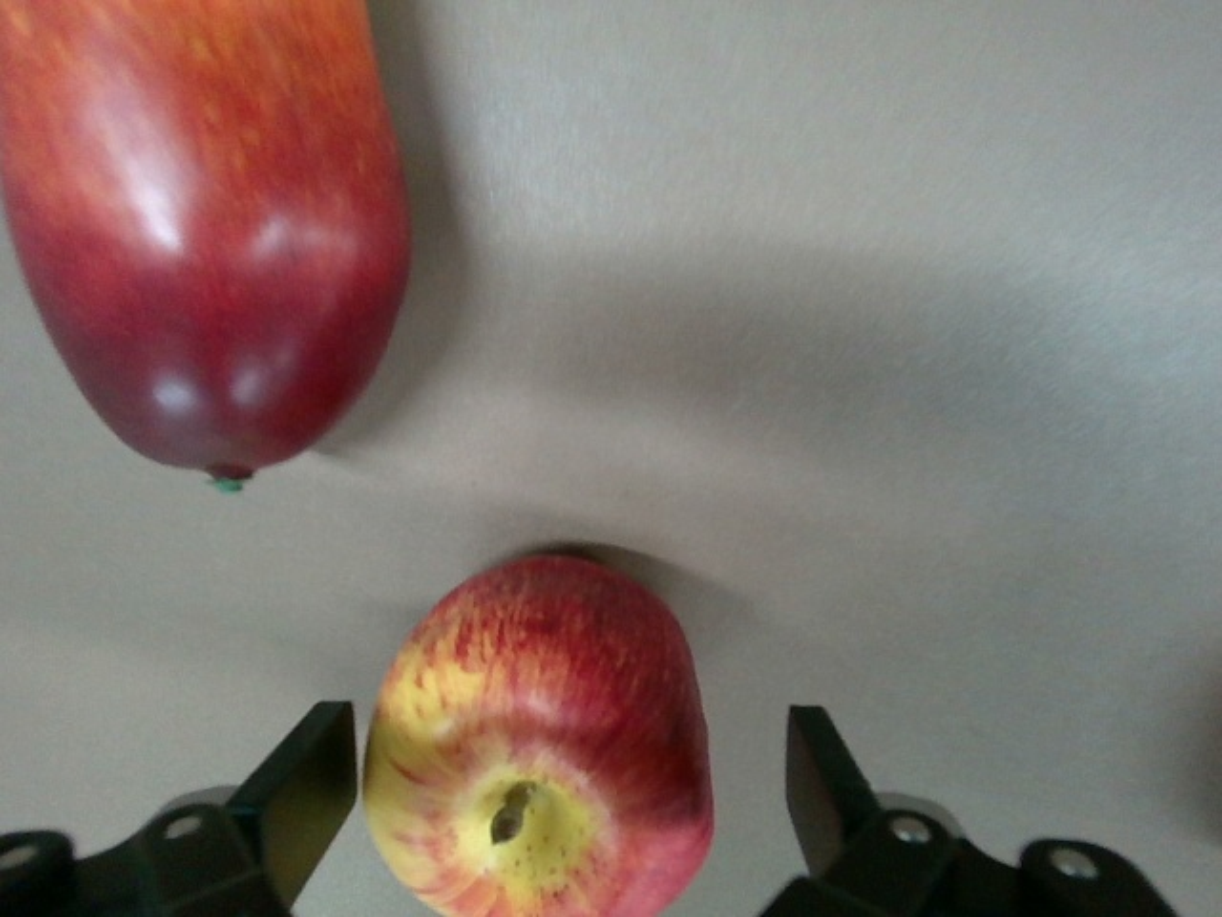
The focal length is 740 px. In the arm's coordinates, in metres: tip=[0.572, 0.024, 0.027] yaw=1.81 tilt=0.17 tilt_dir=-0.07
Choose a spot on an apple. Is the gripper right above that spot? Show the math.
Apple: pixel (541, 740)
Spot straight below the gripper: (570, 746)
Offset right in the picture ≈ 0.000 m
Offset up in the picture ≈ 0.024 m
Picture right, in the arm's axes = (cos(yaw), sin(yaw)) = (cos(1.81), sin(1.81)) = (-0.237, 0.972)
Picture up, in the arm's axes = (-sin(yaw), cos(yaw)) = (-0.972, -0.237)
Move = offset right * picture right + offset up * picture up = 0.000 * (-0.237, 0.972) + 0.024 * (-0.972, -0.237) = (-0.023, -0.006) m
Goal = tip + move = (0.572, 0.024) + (-0.023, -0.006) = (0.549, 0.018) m
Length of the move = sqrt((-0.023)^2 + (-0.006)^2) = 0.024 m
Lined up (within 0.02 m)? 0.024 >= 0.02, so no
